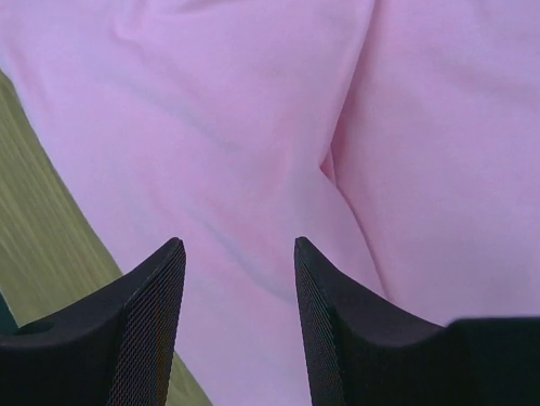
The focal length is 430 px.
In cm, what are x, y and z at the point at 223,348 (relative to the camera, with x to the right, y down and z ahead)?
(-3.0, 9.4, 27.9)

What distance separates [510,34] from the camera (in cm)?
20.8

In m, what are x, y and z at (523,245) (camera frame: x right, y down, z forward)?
(0.126, 0.021, 0.217)

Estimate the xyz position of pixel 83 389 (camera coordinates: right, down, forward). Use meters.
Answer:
(-0.029, 0.029, 0.065)

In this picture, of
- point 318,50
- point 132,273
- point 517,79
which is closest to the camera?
point 132,273

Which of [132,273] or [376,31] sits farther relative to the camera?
[376,31]

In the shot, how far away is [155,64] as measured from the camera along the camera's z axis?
272mm

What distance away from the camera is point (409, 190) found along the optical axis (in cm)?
23.2

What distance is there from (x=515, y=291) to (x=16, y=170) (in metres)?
0.345

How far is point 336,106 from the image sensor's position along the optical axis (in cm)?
23.9

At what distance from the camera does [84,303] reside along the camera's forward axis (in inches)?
3.56

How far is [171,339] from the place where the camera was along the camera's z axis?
128 mm

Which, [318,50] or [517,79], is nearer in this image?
[517,79]

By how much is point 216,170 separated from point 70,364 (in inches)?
8.30

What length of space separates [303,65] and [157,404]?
191 mm

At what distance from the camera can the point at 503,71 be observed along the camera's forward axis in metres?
0.211

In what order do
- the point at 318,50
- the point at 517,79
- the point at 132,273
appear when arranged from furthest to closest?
the point at 318,50
the point at 517,79
the point at 132,273

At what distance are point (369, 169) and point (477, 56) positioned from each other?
0.252ft

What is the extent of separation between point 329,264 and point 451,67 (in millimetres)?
152

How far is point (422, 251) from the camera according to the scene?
233 mm

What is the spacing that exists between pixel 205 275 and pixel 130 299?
188 millimetres

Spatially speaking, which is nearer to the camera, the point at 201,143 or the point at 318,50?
the point at 318,50

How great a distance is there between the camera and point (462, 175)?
22.3 cm
